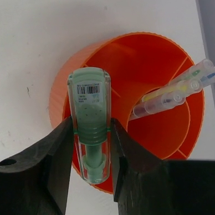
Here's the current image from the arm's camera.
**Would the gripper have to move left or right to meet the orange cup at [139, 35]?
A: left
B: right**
B: right

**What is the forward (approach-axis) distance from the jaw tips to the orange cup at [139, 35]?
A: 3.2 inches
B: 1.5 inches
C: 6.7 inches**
A: 3.2 inches

